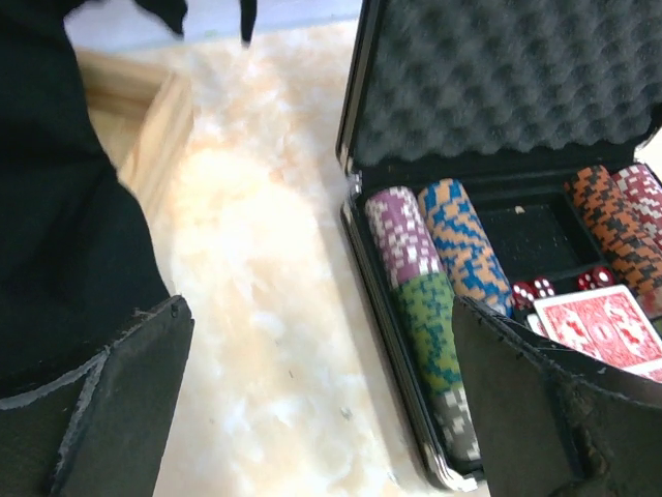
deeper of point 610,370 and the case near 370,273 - The case near 370,273
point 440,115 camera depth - 0.327 m
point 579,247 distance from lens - 0.374 m
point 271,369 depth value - 0.288 m
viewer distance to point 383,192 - 0.320 m
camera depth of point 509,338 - 0.107 m
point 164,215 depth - 0.327 m
